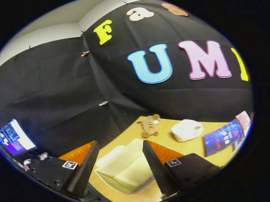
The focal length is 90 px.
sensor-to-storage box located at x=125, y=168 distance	0.341 m
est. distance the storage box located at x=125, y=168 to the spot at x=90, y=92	0.886 m
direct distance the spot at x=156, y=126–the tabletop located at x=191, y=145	0.331 m
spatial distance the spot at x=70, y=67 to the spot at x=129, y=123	1.014 m
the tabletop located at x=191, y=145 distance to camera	0.389 m
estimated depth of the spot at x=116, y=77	0.895 m
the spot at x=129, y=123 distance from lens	1.068 m
